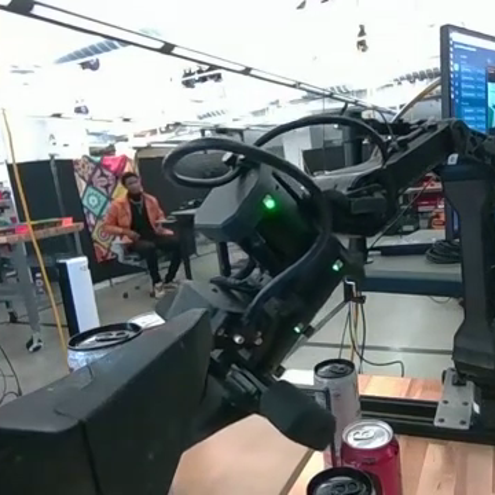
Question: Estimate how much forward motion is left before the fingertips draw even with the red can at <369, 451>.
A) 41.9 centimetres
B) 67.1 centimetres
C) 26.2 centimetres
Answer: C

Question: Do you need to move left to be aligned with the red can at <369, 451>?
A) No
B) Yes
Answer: A

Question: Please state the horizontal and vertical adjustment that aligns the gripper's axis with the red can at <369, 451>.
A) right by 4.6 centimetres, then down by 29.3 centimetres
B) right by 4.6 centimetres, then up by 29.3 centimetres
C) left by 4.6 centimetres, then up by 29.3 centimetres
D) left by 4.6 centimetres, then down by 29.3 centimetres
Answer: A

